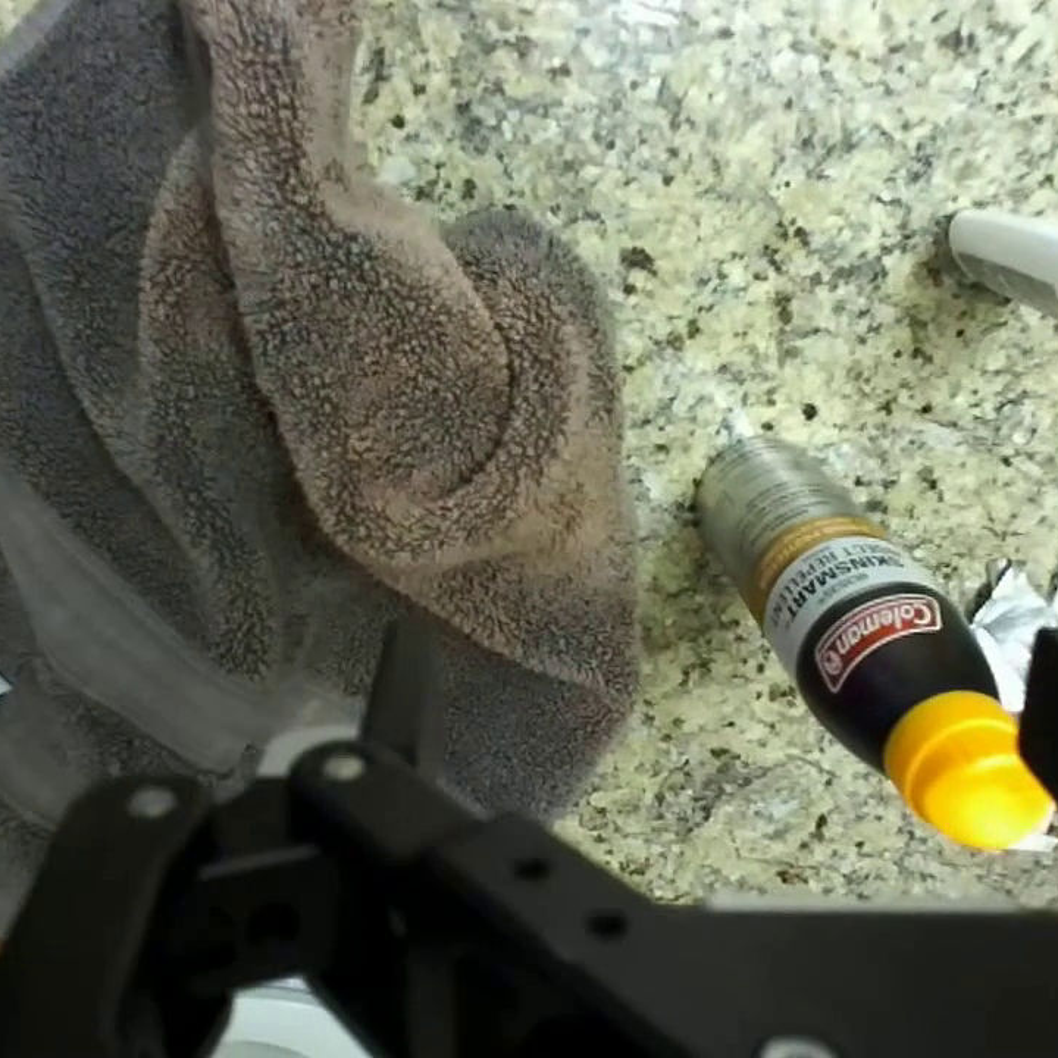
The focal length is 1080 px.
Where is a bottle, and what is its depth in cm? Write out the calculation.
Position in the image: (854, 612)
Edges: (800, 691), (946, 598)
Size in pixels = sqrt((946 - 800)^2 + (691 - 598)^2) = 173 px
Physical size: about 4.9 cm
Distance = focal length * physical size / size in pixels = 1080 * 4.9 / 173 = 30.6 cm
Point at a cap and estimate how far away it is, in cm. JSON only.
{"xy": [958, 773], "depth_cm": 26.0}
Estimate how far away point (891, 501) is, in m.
0.45
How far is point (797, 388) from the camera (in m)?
0.42
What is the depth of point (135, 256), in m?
0.34
